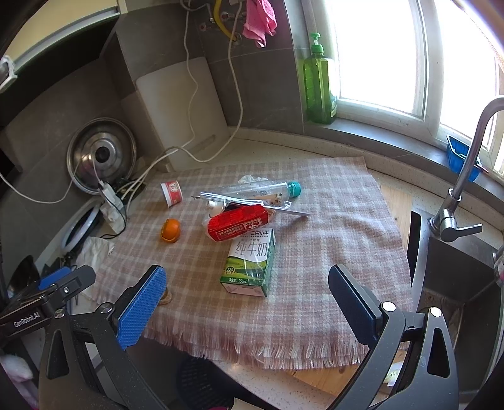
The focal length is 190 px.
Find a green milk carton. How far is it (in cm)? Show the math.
Pixel: (250, 261)
Edges: (226, 257), (272, 263)
Span in pixels = √((272 - 226)² + (263 - 257)²) = 46 px
Actual span ≈ 6.9 cm
Distance = focal length · actual span / span in pixels = 190 · 6.9 / 46 = 28.5 cm
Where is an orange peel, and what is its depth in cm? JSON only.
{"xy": [170, 230], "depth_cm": 38.5}
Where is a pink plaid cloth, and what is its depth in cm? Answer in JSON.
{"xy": [331, 227], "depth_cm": 33.4}
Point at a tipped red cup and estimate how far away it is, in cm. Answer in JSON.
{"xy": [171, 192], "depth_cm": 45.7}
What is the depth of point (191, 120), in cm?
59.3
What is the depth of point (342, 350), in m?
0.184
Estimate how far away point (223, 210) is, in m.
0.291
